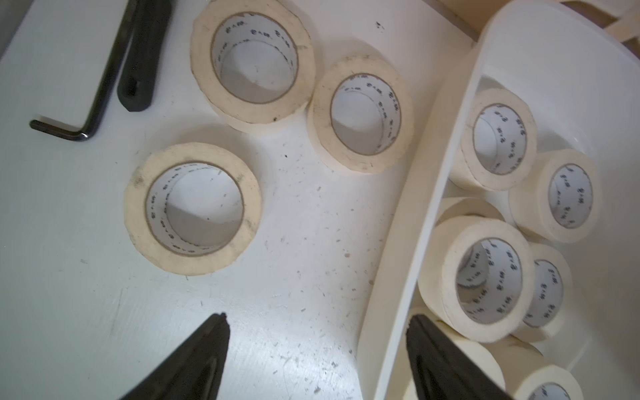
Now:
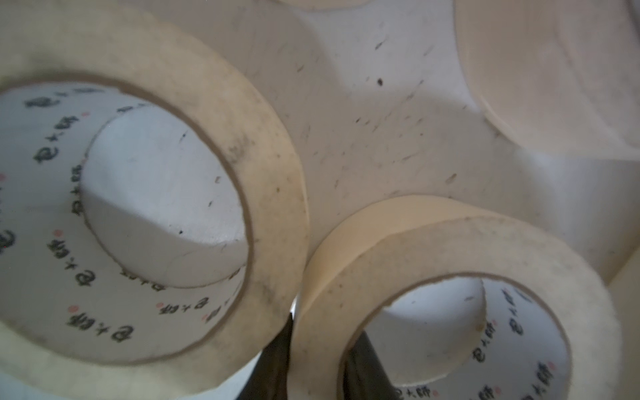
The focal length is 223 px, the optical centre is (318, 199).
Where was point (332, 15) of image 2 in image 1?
[266, 136]
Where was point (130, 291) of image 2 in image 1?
[186, 245]
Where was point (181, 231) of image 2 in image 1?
[208, 218]
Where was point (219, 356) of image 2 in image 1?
[231, 249]
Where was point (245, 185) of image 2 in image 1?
[241, 187]
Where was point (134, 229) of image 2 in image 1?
[187, 219]
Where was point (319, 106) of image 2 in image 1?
[264, 165]
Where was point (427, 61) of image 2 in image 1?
[302, 148]
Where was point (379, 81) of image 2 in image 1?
[285, 155]
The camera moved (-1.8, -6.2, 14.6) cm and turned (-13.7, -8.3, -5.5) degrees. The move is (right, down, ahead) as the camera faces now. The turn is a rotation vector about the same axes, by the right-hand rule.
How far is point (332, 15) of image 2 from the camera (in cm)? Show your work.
In image 1: (266, 136)
Lens distortion: small, but non-square pixels can throw off triangulation
Depth ≈ 8.3 cm
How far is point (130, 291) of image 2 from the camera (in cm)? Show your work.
In image 1: (186, 245)
Lens distortion: small
Without the rotation = (186, 245) rotated by (13.7, 8.3, 5.5) degrees = (227, 179)
Shift in y = 179 − 291 = -112 px
Pixels from centre = 179 − 199 = -20 px
Depth = (focal length × move down − pixels from centre × move ahead) / shift = (223 × (-6.2) − (-20) × 14.6) / (-112) = (-1382.6 − (-292)) / (-112) = -1090.6 / (-112) = 9.7 cm
